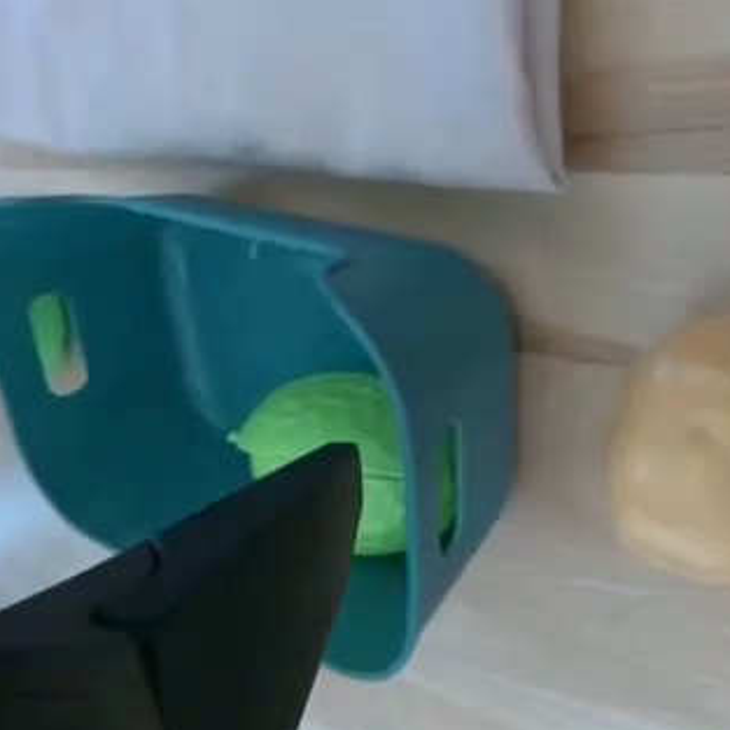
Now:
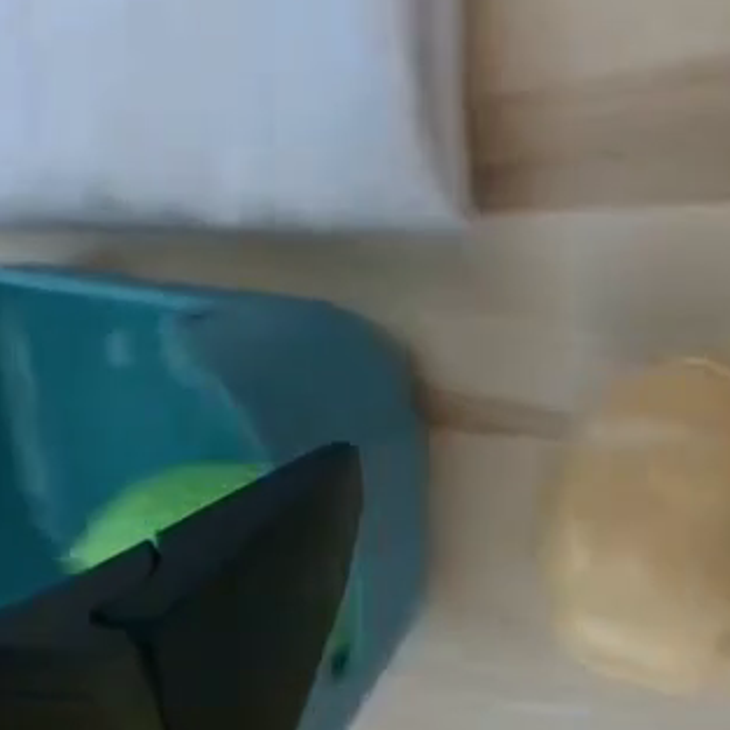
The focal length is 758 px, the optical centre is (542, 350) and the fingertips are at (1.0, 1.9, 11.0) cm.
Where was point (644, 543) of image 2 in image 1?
[691, 465]
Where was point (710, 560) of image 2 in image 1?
out of view
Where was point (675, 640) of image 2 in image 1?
[710, 542]
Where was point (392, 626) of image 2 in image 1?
[487, 512]
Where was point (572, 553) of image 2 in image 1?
[633, 467]
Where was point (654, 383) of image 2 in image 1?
[707, 334]
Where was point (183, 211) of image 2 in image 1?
[320, 162]
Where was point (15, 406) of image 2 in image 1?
[179, 314]
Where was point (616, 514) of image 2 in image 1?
[669, 439]
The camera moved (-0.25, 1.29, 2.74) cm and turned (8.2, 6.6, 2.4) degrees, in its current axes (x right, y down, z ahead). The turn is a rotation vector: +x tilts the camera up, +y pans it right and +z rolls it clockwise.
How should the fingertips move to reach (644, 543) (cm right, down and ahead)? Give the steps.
In image 1: (691, 465)
Lens distortion: small
Without the rotation = (691, 465) rotated by (-8.2, -6.6, -2.4) degrees = (612, 572)
Parallax in x = 612 - 644 = -32 px
Pixels from centre = 612 - 542 = 70 px
Depth = (focal length * move right - pixels from centre * move ahead) / parallax = (758 * (-0.25) - 70 * 2.74) / (-32) = (-189.5 - 191.8) / (-32) = -381.3 / (-32) = 11.9 cm
Right of the camera = (x - centre x) * depth / focal length = (644 - 542) * 11.9 / 758 = 1.6 cm
Down from the camera = (y - centre y) * depth / focal length = (543 - 350) * 11.9 / 758 = 3.0 cm
From the fingertips = (right, down, depth) - fingertips = (1.6, 3.0, 11.9) - (1.0, 1.9, 11.0) = (0.6, 1.1, 0.9) cm
Between the fingers? maybe
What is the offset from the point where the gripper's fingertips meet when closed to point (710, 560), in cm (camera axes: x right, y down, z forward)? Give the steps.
In image 1: out of view, so can't triangulate
Depth ~ 12.8 cm
Right of the camera = (x - centre x) * depth / focal length = (710 - 542) * 12.8 / 758 = 2.8 cm
Down from the camera = (y - centre y) * depth / focal length = (560 - 350) * 12.8 / 758 = 3.5 cm
From the fingertips = (right, down, depth) - fingertips = (2.8, 3.5, 12.8) - (1.0, 1.9, 11.0) = (1.8, 1.6, 1.8) cm
Between the fingers? no
